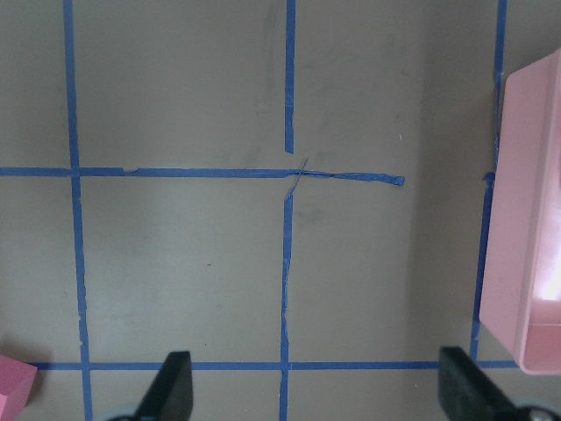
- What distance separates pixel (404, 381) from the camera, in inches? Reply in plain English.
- Relative to the camera, pixel (404, 381) sits at a depth of 19.9 in.
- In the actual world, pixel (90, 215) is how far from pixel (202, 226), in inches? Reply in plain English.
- The vector from pixel (90, 215) to pixel (202, 226) has a length of 5.0 in.
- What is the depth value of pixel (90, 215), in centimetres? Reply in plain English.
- Along the camera's viewing axis, pixel (90, 215) is 46.6 cm out.
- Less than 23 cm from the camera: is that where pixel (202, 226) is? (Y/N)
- N.
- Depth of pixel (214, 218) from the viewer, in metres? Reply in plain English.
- The range from the camera to pixel (214, 218) is 0.472 m.
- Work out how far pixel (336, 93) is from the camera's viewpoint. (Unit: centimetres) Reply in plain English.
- Along the camera's viewing axis, pixel (336, 93) is 45.7 cm out.
